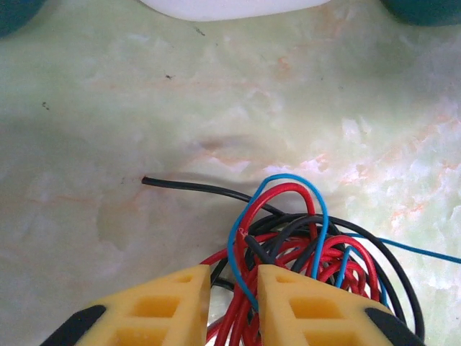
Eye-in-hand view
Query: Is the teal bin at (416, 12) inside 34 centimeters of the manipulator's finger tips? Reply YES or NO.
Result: YES
